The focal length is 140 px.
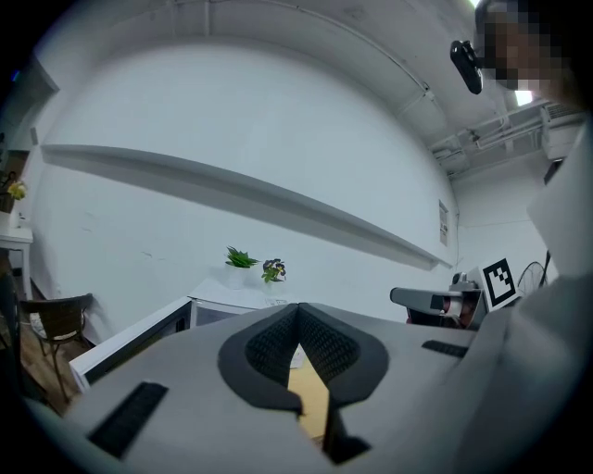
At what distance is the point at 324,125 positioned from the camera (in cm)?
74.6

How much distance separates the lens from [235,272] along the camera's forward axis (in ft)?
1.71

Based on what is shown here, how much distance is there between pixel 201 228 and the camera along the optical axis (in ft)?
2.12

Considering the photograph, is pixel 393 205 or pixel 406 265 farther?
pixel 406 265

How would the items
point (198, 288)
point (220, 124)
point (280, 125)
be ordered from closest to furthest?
point (198, 288), point (220, 124), point (280, 125)

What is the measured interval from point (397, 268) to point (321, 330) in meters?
1.40

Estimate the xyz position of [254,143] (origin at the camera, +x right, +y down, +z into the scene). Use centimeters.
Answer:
(-21.0, -46.1, 59.8)

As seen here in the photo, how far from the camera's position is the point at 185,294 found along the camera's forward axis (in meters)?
0.60

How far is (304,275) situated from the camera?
817 mm

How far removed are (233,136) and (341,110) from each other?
830 mm

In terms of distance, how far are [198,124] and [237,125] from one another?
8.09 inches

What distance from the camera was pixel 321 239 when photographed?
86.6 centimetres

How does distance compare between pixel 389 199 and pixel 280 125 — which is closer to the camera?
pixel 280 125

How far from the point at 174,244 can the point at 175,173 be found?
0.40 m

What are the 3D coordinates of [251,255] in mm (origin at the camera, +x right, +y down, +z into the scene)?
(-244, 96, 726)

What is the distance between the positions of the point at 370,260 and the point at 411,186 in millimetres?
829

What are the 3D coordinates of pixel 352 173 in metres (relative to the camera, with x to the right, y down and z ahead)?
(0.342, -0.394, 0.786)

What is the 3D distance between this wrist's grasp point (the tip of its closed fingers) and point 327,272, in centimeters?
80.1

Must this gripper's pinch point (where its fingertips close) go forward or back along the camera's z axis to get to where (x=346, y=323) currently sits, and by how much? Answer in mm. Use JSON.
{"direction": "back", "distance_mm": 36}

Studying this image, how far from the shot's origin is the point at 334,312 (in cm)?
9.1

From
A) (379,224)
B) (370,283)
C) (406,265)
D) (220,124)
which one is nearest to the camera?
(220,124)

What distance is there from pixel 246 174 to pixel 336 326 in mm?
659

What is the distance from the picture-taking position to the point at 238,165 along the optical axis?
570mm

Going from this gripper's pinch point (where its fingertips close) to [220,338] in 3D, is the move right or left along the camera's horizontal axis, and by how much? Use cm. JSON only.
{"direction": "left", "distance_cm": 4.8}

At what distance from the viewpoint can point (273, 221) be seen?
30.42 inches

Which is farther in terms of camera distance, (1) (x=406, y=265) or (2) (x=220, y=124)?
(1) (x=406, y=265)

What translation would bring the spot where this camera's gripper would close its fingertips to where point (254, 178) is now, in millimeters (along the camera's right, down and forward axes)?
(-203, -324, 486)
